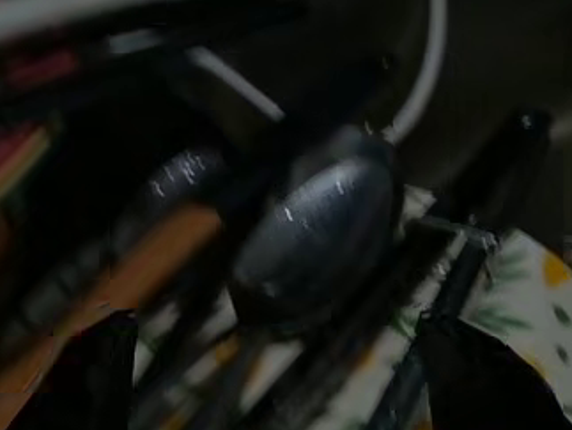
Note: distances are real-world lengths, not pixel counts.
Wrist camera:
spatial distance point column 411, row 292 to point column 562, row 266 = 2 in
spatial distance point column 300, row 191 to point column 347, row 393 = 3 in
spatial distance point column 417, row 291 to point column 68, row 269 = 5 in
